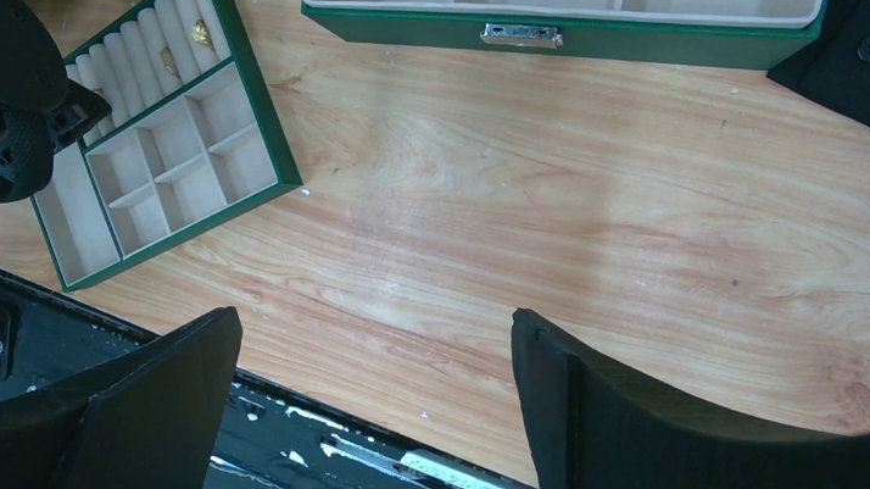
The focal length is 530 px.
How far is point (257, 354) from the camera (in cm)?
37.5
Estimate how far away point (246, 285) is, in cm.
37.1
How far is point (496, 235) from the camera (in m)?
0.308
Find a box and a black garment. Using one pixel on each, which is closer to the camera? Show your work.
Box: pixel (183, 160), depth ≈ 37.2 cm
Black garment: pixel (851, 71), depth ≈ 24.0 cm
Depths: 24.0 < 37.2
Answer: black garment
